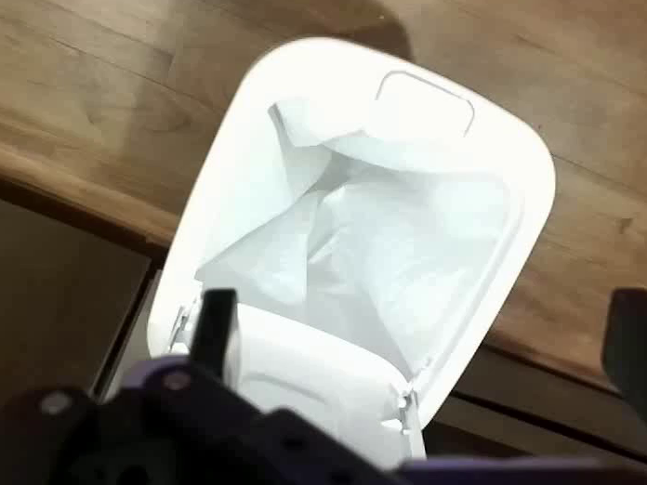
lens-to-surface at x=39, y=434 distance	10 cm.
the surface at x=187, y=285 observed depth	65 cm.
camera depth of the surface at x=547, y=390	128 cm.
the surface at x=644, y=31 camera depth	117 cm.
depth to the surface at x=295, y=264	86 cm.
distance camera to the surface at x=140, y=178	119 cm.
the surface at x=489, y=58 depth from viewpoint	117 cm.
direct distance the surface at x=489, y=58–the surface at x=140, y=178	63 cm.
